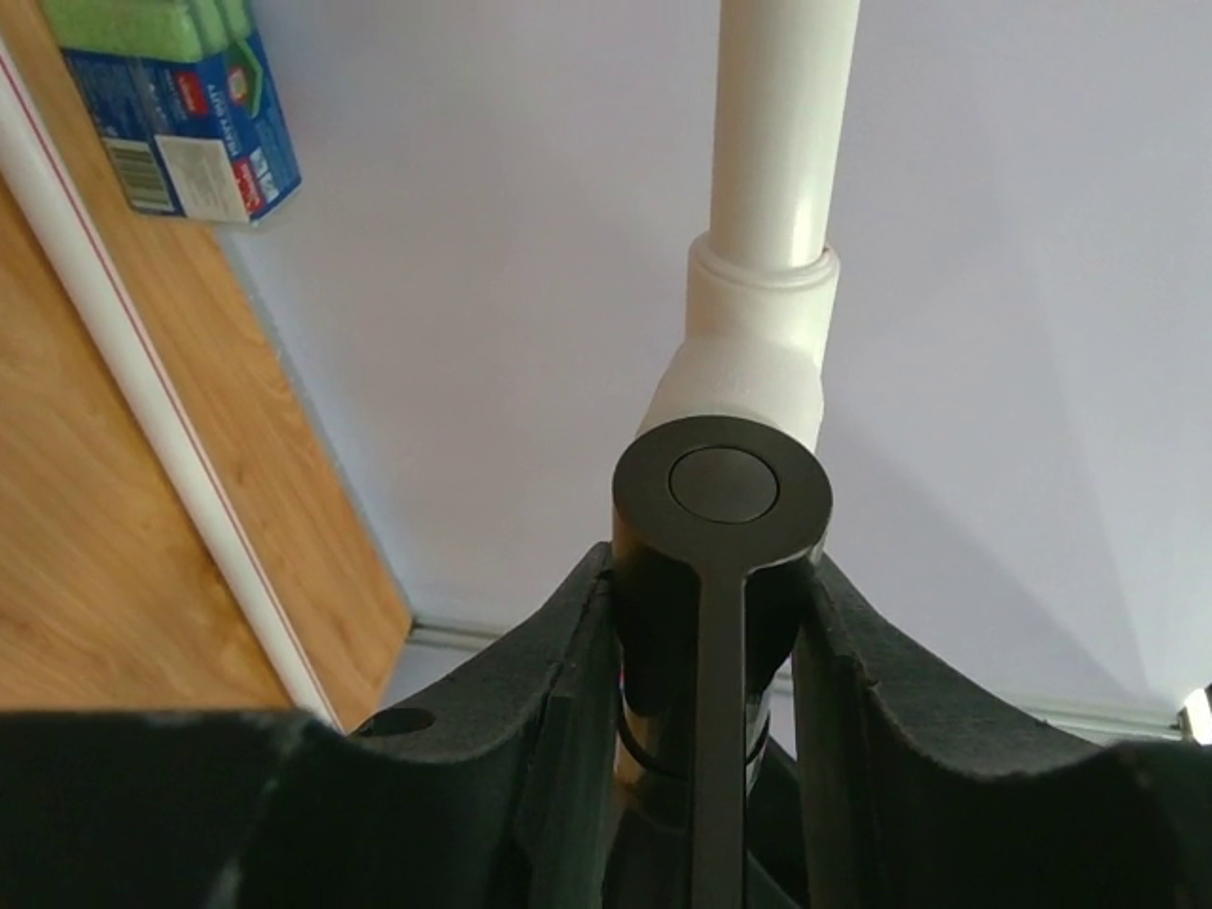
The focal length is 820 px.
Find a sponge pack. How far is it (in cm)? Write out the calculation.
Pixel: (165, 57)
Edge pixels: (98, 130), (267, 68)
Span in pixels = √((267 − 98)² + (130 − 68)²) = 180 px
Actual span ≈ 9.5 cm
Depth = focal length × actual span / span in pixels = 820 × 9.5 / 180 = 43.3 cm
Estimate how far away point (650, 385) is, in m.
0.67
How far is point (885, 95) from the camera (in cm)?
47.1
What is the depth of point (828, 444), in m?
0.70
